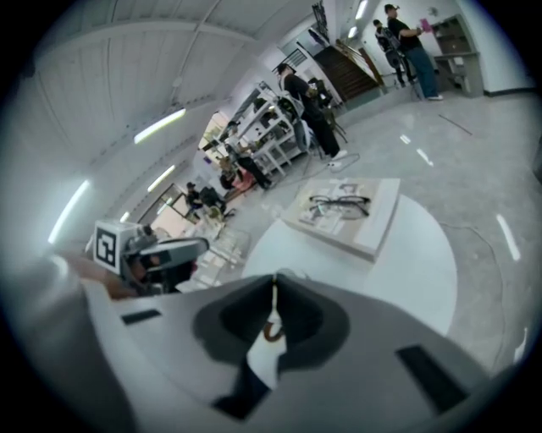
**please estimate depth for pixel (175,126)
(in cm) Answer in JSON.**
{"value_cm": 247.4}

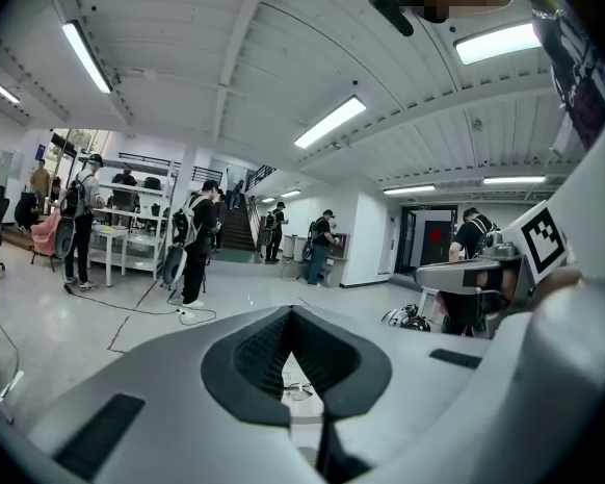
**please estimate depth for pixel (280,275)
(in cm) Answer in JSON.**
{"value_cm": 373.4}

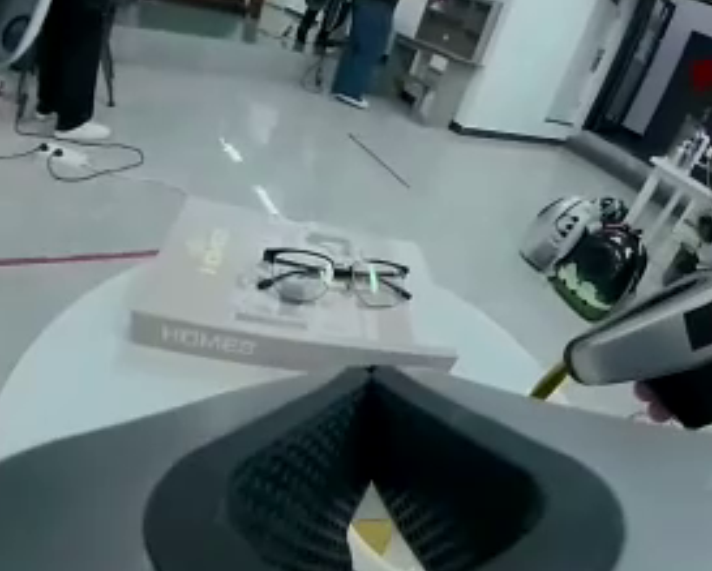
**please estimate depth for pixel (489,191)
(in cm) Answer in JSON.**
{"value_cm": 257.7}

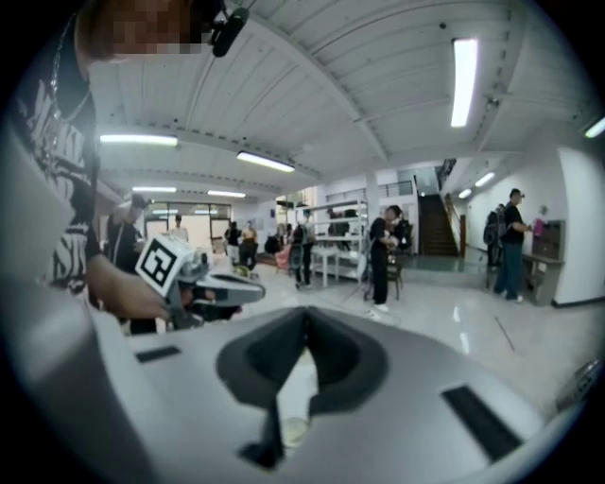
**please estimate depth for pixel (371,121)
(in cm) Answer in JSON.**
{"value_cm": 173.3}

